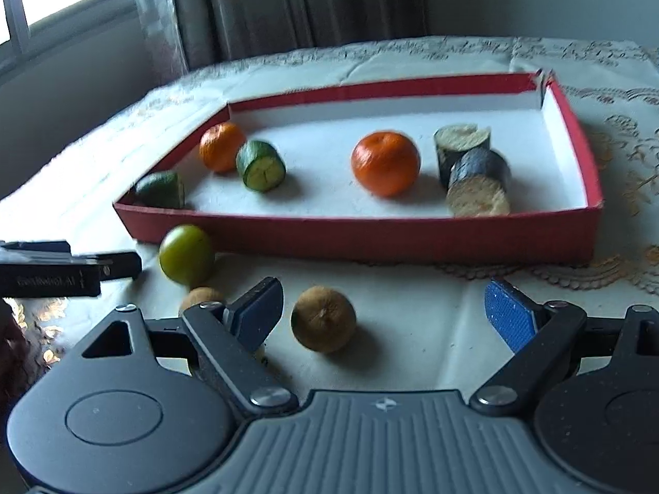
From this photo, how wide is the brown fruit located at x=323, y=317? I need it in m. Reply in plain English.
The width of the brown fruit located at x=323, y=317 is 0.027 meters.
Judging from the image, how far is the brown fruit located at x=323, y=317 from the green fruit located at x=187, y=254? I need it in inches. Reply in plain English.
Between the brown fruit located at x=323, y=317 and the green fruit located at x=187, y=254, the distance is 3.7 inches.
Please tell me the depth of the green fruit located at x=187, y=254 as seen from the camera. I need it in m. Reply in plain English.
From the lens, the green fruit located at x=187, y=254 is about 0.188 meters away.
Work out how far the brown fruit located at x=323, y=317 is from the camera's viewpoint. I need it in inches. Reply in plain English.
The camera sees the brown fruit located at x=323, y=317 at a depth of 5.8 inches.
